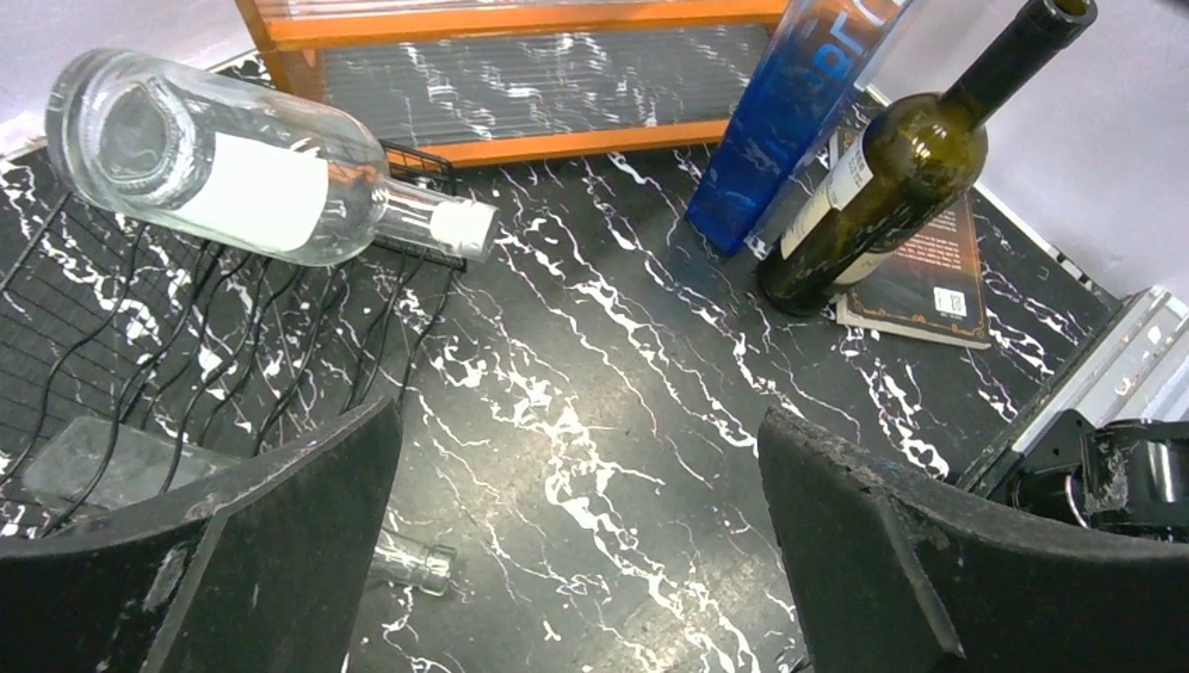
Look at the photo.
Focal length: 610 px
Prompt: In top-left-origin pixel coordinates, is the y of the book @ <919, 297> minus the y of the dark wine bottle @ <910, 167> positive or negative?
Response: positive

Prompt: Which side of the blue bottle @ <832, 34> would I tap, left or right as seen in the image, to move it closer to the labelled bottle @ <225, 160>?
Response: right

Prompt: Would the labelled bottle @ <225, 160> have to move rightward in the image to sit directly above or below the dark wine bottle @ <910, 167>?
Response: yes

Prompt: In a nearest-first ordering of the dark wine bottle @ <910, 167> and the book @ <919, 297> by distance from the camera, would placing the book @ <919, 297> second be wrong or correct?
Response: correct

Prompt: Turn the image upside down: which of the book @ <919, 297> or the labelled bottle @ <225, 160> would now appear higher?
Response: the book

